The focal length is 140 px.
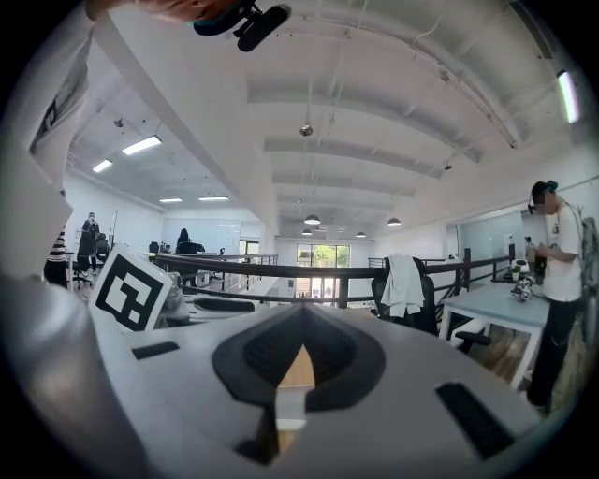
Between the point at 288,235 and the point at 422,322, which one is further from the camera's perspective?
the point at 288,235

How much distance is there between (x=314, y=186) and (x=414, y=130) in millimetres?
3249

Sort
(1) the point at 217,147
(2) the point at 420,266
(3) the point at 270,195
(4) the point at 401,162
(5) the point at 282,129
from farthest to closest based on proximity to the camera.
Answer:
(3) the point at 270,195 > (4) the point at 401,162 > (5) the point at 282,129 > (1) the point at 217,147 > (2) the point at 420,266

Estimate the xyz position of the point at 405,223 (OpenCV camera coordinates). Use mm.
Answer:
(3905, -492, 4707)

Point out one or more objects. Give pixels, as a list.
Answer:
- case (292, 404)

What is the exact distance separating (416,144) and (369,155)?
1145 millimetres

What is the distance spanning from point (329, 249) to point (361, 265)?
5.558 feet

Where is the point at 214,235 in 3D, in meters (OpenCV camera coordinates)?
(-3.345, -0.028, 4.859)

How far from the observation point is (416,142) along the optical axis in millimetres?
2298

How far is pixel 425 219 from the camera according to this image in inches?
149.98

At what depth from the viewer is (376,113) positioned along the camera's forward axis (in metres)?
1.722

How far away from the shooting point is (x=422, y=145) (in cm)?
230.2

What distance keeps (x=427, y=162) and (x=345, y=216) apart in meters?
3.719

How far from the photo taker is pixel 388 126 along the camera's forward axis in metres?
2.108

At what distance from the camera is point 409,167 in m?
3.065

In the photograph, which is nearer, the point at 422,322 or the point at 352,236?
the point at 422,322

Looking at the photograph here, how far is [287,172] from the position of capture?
4185 millimetres

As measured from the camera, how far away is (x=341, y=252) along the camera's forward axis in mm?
6074
